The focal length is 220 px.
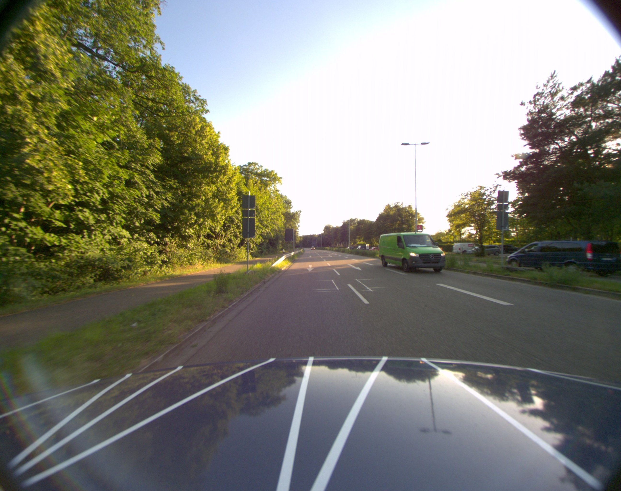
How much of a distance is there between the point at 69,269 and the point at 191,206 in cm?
716

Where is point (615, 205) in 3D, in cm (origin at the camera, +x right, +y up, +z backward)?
(1693, 234, -1216)

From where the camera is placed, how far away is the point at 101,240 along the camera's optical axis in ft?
28.1

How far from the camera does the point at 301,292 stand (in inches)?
318

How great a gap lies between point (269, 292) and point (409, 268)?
8451mm

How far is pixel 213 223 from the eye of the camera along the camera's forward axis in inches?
567

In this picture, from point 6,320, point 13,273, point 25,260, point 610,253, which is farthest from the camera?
point 610,253

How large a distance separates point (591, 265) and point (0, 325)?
21474 mm

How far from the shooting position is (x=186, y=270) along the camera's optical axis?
14046mm

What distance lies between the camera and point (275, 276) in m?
12.4

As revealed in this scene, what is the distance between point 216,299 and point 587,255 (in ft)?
56.4

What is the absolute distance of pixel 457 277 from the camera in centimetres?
1085

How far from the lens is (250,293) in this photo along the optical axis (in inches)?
307

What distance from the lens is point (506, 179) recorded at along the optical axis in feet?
58.8

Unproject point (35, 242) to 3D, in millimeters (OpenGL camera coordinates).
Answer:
(-8064, 155, -6370)

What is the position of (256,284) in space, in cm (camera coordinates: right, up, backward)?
(-225, -149, -899)

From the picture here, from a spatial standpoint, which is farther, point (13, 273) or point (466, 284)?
point (466, 284)

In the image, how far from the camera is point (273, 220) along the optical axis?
1325 inches

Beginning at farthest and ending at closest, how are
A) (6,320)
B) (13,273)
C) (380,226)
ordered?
(380,226) > (13,273) > (6,320)

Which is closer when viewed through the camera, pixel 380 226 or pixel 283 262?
pixel 283 262

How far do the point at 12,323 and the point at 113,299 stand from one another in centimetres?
213

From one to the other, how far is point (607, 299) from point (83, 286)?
16388 mm
